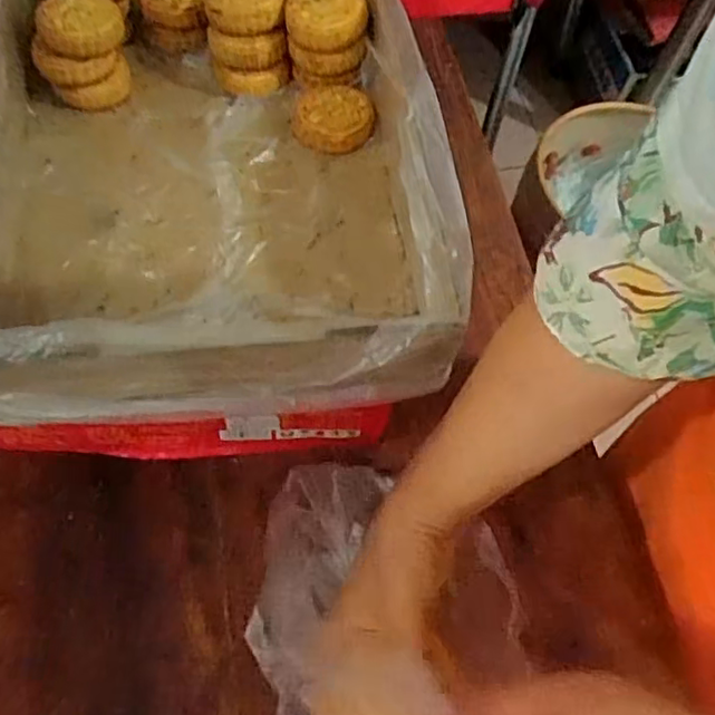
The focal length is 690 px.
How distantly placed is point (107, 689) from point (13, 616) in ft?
0.27

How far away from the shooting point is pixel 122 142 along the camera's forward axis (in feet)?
1.82

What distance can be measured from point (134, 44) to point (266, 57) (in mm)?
121

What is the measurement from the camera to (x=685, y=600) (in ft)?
1.86

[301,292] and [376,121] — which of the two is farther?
[376,121]

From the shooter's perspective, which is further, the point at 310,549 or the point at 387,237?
the point at 387,237

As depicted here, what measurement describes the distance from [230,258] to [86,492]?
20.6 cm

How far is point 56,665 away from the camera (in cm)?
46.3

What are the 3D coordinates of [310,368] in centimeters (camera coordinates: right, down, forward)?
(-2.9, 0.7, 42.1)

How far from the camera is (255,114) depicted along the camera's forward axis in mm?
584

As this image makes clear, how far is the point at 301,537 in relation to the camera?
1.595ft

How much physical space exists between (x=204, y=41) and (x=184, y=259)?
0.21 metres

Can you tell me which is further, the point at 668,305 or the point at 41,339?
the point at 41,339

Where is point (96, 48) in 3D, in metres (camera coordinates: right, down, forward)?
(-0.204, -0.242, 0.527)

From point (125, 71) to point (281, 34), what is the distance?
0.455 ft

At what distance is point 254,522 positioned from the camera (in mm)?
500

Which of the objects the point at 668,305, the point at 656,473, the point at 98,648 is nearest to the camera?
the point at 668,305

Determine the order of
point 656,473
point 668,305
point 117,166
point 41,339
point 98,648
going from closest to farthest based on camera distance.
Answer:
point 668,305
point 41,339
point 98,648
point 117,166
point 656,473

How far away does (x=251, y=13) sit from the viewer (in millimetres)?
551

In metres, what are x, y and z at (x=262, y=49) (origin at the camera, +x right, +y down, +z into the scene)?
(-0.079, -0.257, 0.569)

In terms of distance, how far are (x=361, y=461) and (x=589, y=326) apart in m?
0.26

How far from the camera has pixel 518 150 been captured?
4.919 ft

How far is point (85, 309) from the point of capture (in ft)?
1.57
